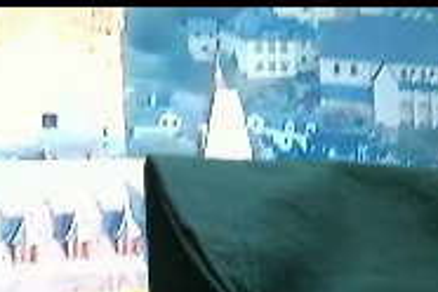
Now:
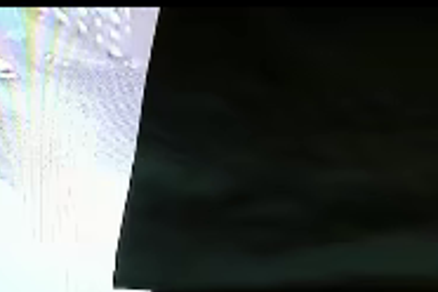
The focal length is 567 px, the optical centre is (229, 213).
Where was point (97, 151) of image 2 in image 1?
out of view
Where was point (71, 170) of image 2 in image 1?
out of view
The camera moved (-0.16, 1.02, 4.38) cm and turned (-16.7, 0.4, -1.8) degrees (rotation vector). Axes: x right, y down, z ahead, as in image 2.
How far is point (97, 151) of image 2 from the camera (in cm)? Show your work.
Match in image 1: out of view, so can't triangulate
Estimated depth ~ 23.9 cm
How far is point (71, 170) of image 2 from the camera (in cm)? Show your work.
Match in image 1: out of view, so can't triangulate
Estimated depth ~ 24.0 cm
